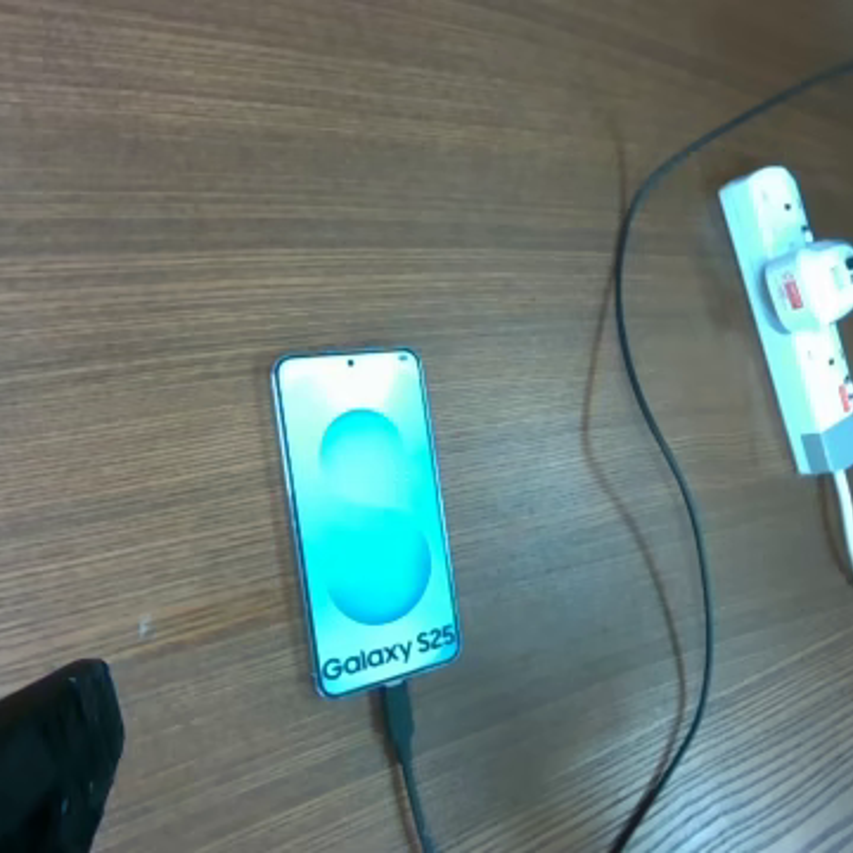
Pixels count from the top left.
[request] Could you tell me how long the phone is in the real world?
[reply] 14 cm.
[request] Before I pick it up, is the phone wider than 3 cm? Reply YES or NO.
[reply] YES.
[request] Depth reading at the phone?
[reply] 34 cm.
